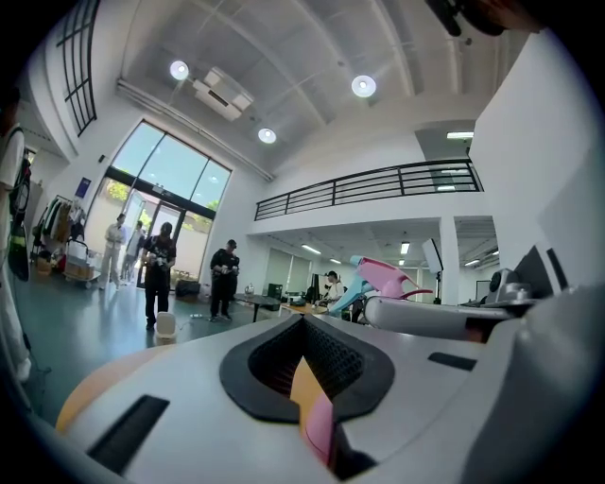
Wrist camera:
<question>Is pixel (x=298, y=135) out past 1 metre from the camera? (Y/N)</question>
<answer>Y</answer>
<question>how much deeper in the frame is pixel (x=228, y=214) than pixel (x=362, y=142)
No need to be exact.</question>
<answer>About 0.9 metres</answer>
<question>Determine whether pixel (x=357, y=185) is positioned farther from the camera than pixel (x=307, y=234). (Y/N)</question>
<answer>N</answer>
